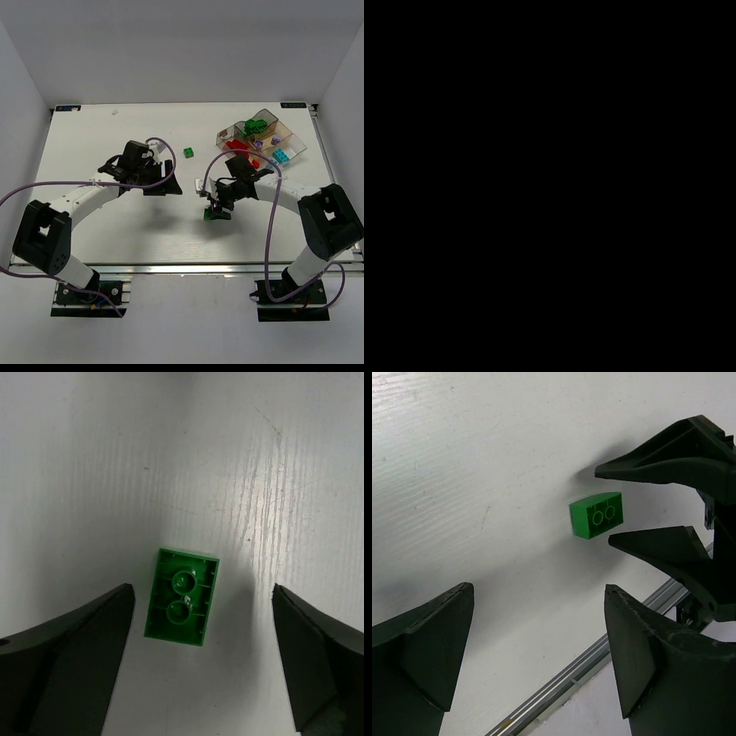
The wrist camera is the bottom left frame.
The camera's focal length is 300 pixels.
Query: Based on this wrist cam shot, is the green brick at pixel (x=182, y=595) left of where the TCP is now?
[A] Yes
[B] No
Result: A
